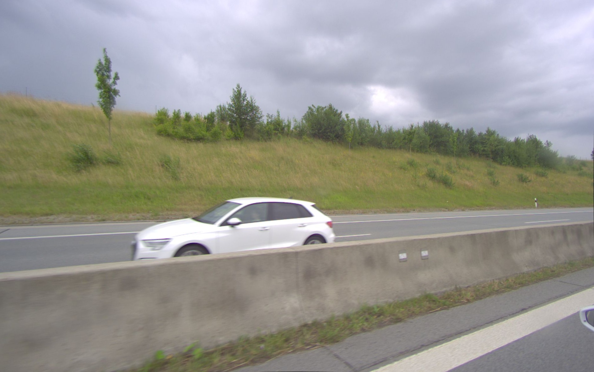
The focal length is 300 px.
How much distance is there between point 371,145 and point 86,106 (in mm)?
34191

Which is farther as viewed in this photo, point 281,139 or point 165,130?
point 281,139

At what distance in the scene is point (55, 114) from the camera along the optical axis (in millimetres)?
24702

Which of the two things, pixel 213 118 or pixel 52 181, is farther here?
pixel 213 118

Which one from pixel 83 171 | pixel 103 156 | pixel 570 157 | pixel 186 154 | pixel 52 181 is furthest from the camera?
pixel 570 157

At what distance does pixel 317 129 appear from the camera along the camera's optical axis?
41.4 m

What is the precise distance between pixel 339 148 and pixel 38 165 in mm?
29158

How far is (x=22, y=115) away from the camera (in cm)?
2371

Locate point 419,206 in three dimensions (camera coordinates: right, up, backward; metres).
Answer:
(10.06, -1.50, -25.57)

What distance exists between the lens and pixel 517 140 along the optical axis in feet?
210

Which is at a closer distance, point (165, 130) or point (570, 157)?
point (165, 130)

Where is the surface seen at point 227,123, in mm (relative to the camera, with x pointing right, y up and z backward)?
(-7818, 6727, -33169)

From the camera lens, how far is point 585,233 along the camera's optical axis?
25.2ft

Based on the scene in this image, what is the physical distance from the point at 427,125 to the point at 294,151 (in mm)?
33000

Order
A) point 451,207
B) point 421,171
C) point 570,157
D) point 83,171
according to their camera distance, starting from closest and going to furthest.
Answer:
1. point 83,171
2. point 451,207
3. point 421,171
4. point 570,157

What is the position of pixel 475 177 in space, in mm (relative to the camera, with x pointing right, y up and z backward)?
(23876, 1439, -41216)

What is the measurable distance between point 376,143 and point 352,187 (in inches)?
822

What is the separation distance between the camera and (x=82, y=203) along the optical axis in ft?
49.7

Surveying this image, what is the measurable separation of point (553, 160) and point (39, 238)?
8329 cm

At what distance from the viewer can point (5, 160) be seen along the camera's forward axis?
16.8 m

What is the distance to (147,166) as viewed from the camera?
20723 mm

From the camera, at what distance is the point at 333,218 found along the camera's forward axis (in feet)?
23.0

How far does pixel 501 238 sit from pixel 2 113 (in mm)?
30625
